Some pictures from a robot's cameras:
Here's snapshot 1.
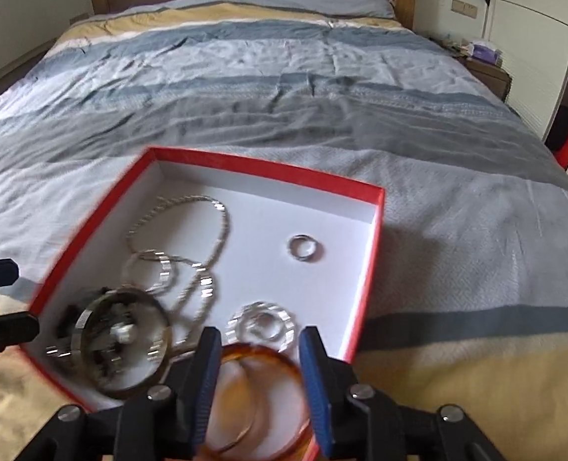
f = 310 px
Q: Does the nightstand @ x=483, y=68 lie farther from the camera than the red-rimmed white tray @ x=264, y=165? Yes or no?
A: Yes.
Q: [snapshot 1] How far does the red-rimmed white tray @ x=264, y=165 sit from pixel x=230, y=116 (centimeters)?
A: 17.9 centimetres.
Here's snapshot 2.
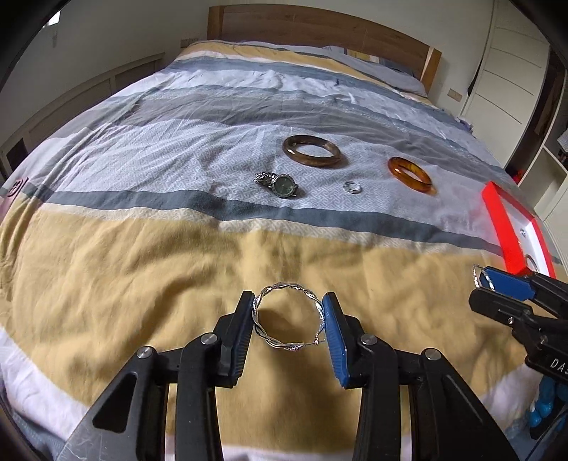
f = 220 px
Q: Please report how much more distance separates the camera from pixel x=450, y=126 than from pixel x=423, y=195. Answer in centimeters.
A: 45.8 centimetres.
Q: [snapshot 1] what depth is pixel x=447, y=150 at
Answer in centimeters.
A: 32.2 centimetres.
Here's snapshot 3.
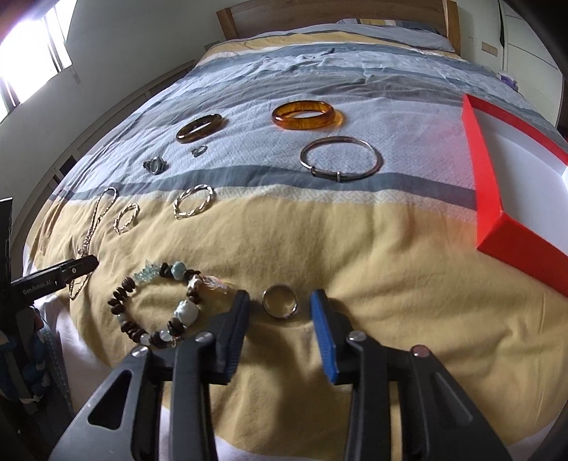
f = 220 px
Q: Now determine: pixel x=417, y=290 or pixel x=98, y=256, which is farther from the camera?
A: Pixel x=98, y=256.
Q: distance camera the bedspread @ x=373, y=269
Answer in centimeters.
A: 10.9 centimetres.
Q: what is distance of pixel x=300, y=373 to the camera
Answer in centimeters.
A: 8.7 centimetres.
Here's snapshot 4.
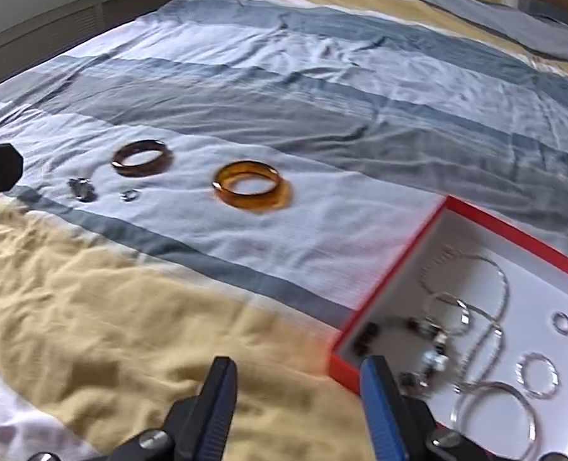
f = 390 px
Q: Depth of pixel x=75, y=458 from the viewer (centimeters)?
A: 20.5 centimetres.
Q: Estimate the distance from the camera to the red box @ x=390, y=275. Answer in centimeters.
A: 29.2 centimetres.
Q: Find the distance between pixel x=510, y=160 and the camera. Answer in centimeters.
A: 48.4 centimetres.
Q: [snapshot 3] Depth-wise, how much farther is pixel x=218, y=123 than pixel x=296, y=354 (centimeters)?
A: 17.1 centimetres.
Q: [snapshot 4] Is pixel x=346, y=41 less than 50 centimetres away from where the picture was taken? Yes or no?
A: No.
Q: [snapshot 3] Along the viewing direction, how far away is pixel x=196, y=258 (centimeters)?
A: 13.8 centimetres.
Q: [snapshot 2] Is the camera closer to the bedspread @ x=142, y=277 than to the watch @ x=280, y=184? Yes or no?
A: Yes.
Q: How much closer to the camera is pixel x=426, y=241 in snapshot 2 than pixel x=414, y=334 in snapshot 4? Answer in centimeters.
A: 8.5 centimetres.
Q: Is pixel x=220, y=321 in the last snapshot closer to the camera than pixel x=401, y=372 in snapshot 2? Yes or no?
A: No.
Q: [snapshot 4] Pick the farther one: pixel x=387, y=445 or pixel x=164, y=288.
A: Pixel x=164, y=288.
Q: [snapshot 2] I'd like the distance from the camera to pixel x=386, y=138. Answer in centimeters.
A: 35.7 centimetres.
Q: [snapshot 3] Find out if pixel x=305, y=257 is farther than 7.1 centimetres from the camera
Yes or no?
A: Yes.
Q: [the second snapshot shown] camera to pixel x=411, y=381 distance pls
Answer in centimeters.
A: 6.0 centimetres.
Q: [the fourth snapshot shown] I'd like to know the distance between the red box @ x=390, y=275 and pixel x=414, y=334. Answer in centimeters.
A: 5.2 centimetres.
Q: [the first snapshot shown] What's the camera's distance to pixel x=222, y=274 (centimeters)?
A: 21.0 centimetres.
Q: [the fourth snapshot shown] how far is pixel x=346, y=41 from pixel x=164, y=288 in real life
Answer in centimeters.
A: 81.1 centimetres.
